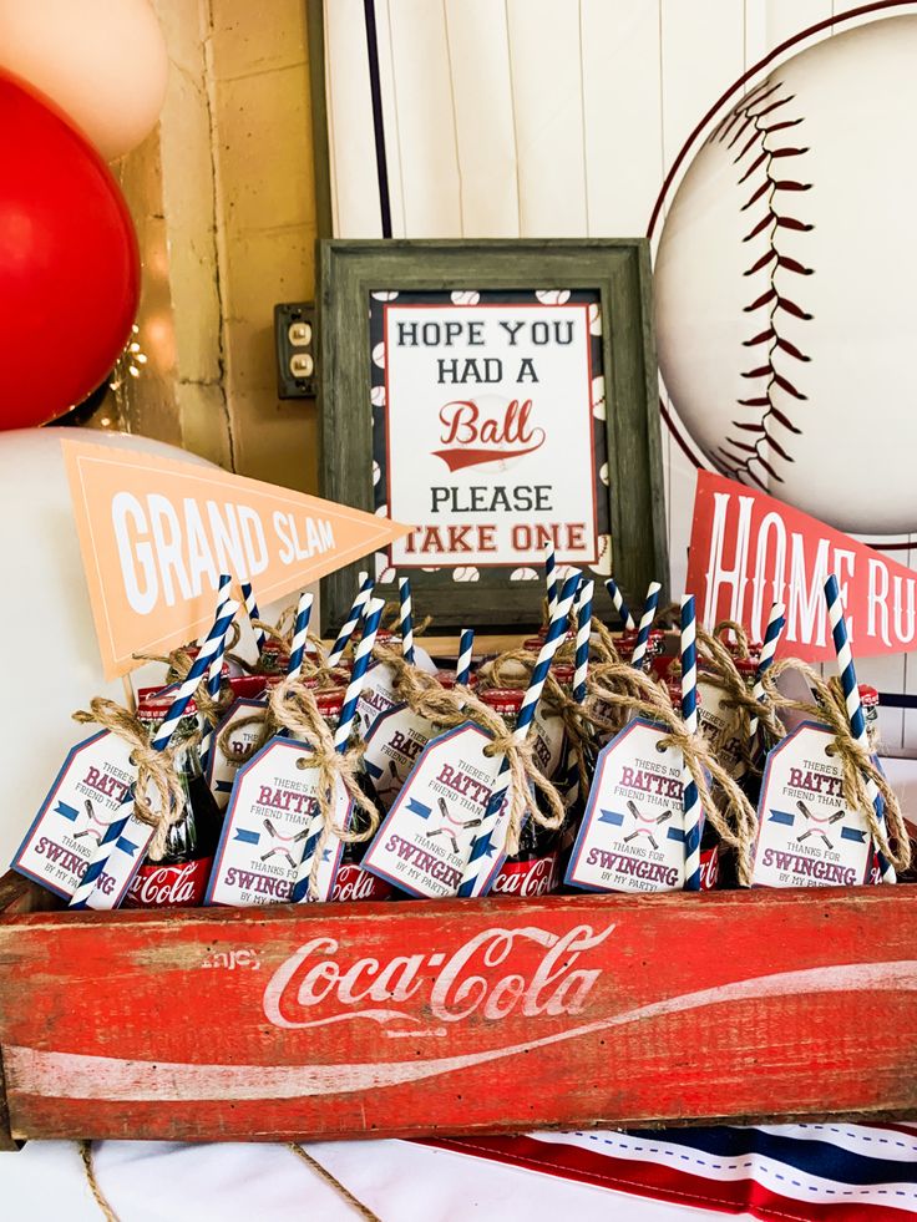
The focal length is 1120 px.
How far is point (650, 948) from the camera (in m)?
0.532
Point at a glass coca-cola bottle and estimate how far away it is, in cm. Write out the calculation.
Position in the image: (191, 822)
Opposite edges: (173, 690), (178, 907)
Span in pixels = √((178 - 173)² + (907 - 690)²) = 217 px
True span ≈ 11.3 cm
Depth = focal length × true span / span in pixels = 1120 × 11.3 / 217 = 58.3 cm
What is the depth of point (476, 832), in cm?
56.2
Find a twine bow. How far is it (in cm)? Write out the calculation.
Position in the image: (328, 762)
Opposite edges: (290, 678), (350, 842)
Span in pixels = √((350 - 290)² + (842 - 678)²) = 175 px
True span ≈ 8.7 cm
Depth = focal length × true span / span in pixels = 1120 × 8.7 / 175 = 55.7 cm
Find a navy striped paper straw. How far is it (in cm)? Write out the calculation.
Position in the image: (852, 700)
Opposite edges: (832, 573), (890, 882)
Span in pixels = √((890 - 832)² + (882 - 573)²) = 314 px
True span ≈ 16.1 cm
Depth = focal length × true span / span in pixels = 1120 × 16.1 / 314 = 57.4 cm
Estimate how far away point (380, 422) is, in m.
0.872
